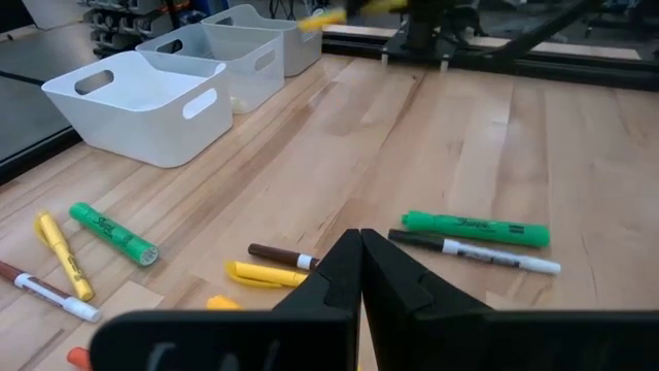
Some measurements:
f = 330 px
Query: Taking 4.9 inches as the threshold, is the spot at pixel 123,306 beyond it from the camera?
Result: Yes.
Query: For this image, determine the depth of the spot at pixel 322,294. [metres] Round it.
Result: 0.06
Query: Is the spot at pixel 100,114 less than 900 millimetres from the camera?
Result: Yes.
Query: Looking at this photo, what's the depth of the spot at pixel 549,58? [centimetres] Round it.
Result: 54
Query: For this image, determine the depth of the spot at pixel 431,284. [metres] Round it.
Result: 0.07
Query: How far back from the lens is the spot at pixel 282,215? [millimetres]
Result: 329
